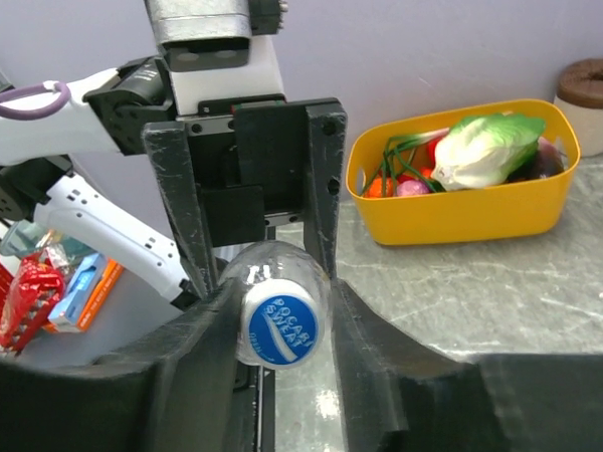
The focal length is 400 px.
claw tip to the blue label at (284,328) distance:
1.5 cm
